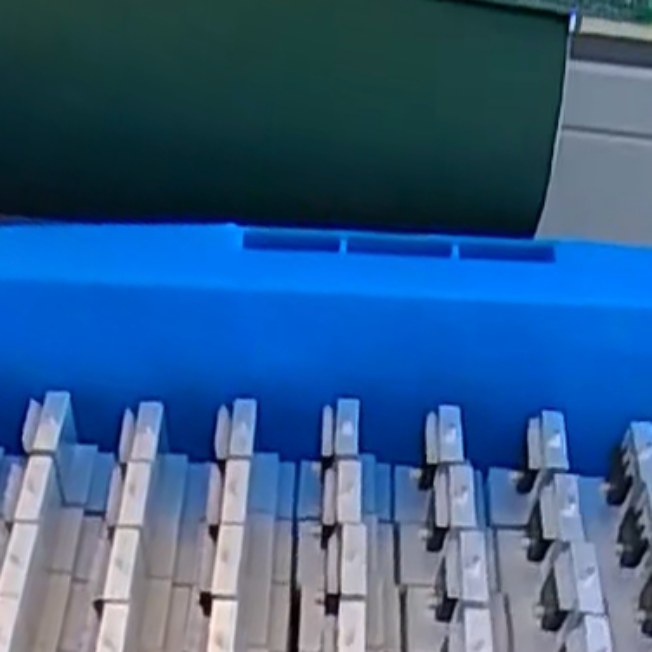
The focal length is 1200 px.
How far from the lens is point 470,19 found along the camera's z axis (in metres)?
0.429

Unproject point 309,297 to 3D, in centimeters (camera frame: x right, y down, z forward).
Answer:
(-0.5, -1.0, 40.0)

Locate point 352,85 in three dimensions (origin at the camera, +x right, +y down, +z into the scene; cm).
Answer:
(1.0, -9.2, 45.7)

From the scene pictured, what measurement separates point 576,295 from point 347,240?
0.081m

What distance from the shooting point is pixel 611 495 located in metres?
0.417

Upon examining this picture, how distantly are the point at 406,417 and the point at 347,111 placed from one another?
128mm

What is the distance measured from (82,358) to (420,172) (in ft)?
0.523

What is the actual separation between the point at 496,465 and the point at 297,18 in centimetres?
17.8

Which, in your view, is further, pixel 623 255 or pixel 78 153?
pixel 78 153

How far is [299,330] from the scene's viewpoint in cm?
40.3

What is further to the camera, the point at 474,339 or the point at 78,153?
the point at 78,153

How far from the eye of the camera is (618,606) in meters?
0.399

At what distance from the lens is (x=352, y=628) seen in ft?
1.129

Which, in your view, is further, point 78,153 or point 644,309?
point 78,153

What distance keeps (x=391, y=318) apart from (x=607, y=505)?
0.339 feet

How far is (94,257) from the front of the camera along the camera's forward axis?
395 millimetres

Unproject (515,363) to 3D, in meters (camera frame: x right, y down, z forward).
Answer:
(0.065, 0.013, 0.410)

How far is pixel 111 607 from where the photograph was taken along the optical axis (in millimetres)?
350

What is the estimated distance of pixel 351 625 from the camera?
1.130 feet

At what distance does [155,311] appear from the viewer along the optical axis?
0.401 metres

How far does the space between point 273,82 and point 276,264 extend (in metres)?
0.092
